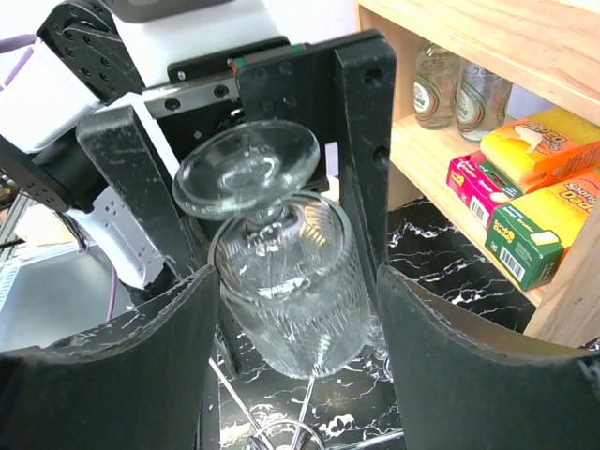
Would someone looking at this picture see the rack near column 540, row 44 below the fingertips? no
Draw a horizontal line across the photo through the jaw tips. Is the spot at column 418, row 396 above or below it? below
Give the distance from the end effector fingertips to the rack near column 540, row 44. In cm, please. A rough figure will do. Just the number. 26
